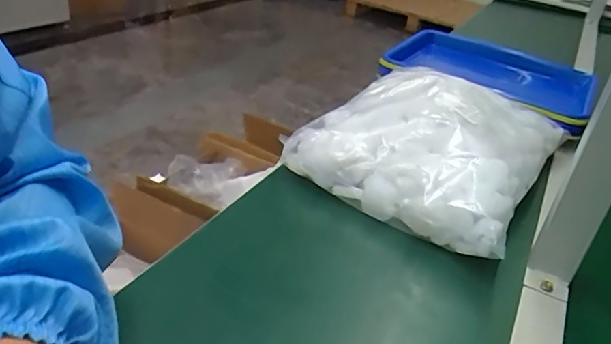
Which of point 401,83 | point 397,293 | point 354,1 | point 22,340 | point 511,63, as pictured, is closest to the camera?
point 22,340

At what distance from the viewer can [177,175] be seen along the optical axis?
2.961 ft

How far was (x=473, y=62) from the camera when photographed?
903 millimetres

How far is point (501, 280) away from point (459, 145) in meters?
0.147

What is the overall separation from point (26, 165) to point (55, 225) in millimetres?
58

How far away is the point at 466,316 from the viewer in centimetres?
46.1

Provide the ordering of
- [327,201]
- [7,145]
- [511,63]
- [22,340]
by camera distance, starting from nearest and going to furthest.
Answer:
[22,340]
[7,145]
[327,201]
[511,63]

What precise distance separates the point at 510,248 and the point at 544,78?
1.646 ft

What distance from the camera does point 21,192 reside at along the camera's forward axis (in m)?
0.311

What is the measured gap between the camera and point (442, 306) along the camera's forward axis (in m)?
0.456

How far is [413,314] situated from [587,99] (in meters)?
0.685

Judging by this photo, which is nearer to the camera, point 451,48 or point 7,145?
point 7,145

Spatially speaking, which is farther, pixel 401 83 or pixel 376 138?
pixel 401 83

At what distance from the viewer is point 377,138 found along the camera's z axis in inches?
22.05

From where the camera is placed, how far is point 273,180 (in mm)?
584

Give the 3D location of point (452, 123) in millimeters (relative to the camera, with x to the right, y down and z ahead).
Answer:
(164, -54, 563)

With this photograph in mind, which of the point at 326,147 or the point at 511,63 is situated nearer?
the point at 326,147

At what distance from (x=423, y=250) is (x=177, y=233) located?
0.516 metres

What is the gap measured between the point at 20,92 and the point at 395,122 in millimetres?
397

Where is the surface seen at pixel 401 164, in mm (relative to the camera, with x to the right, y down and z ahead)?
(104, -8, 548)

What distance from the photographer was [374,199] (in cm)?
54.4

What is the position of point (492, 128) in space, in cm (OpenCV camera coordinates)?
(21.5, -5.0, 58.1)

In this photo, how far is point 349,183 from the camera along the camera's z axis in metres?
0.551
